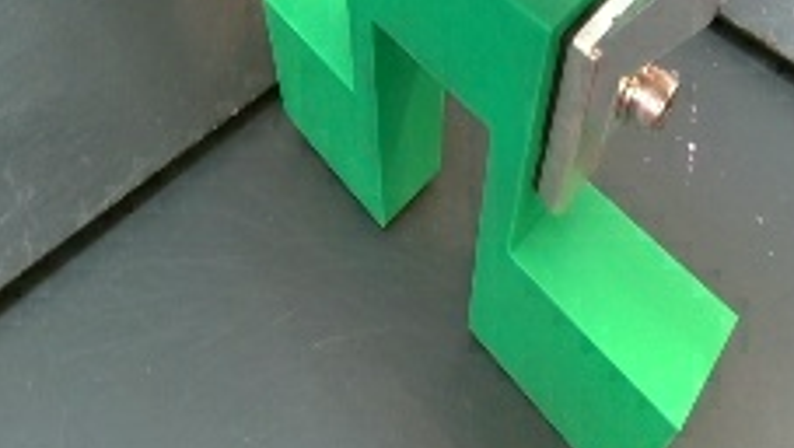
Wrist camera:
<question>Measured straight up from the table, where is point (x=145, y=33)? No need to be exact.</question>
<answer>4 cm</answer>
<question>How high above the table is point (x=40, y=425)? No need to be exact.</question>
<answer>0 cm</answer>
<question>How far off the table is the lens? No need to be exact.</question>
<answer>16 cm</answer>
